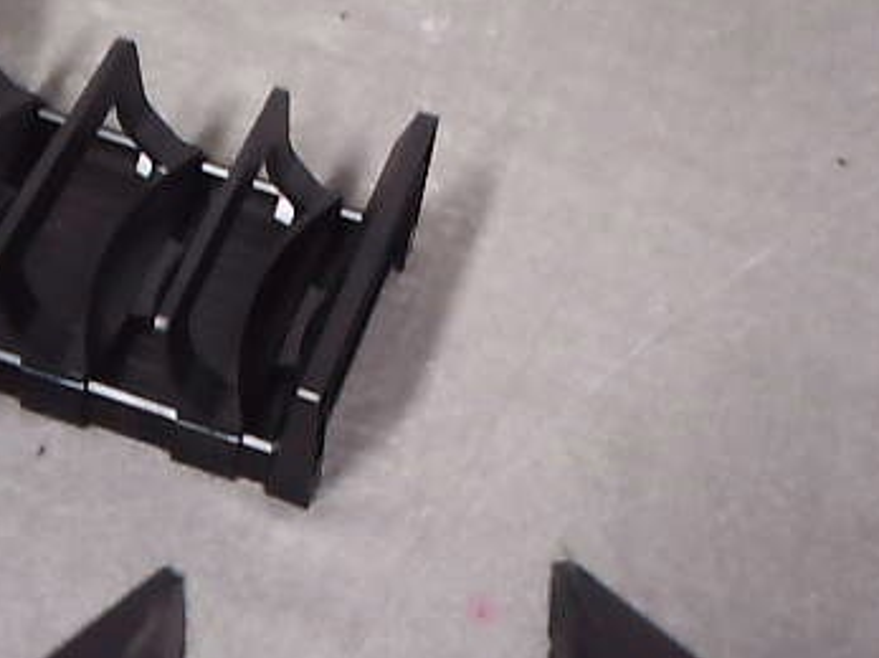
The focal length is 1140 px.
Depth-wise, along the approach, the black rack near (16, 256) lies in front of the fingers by 24 centimeters.
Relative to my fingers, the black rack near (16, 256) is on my left.
